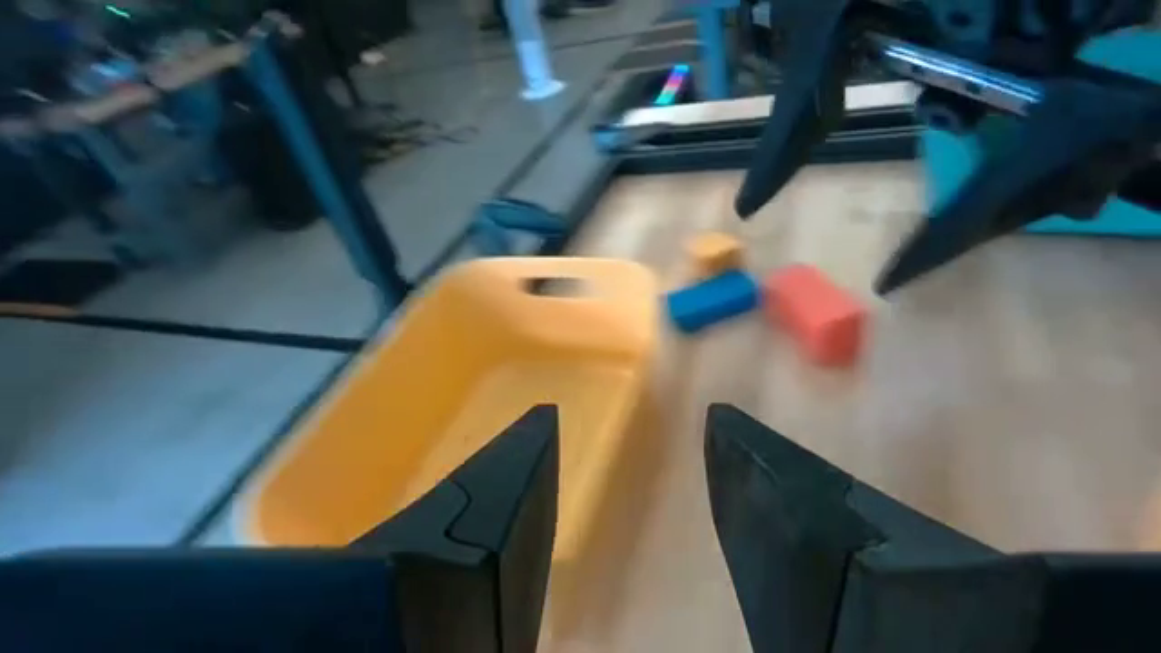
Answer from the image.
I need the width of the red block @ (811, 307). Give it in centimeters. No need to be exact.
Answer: 4 cm
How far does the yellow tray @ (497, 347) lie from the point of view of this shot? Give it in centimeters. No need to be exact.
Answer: 39 cm
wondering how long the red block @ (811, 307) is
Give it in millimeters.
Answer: 68 mm
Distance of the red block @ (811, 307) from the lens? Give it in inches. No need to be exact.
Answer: 13 in
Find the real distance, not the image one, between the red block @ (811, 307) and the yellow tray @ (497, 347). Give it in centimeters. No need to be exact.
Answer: 20 cm
